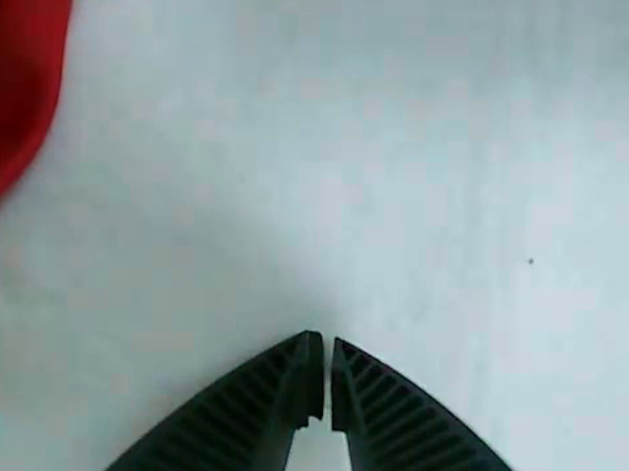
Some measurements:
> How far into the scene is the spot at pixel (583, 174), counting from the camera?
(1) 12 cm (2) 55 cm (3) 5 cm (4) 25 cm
1
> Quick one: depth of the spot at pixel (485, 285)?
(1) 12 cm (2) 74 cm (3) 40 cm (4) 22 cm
1
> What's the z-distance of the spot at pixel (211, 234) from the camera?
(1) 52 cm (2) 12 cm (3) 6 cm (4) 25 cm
2
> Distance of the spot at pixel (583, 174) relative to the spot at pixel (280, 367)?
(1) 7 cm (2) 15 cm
1
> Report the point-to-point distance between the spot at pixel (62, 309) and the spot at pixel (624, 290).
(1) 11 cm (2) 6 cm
1
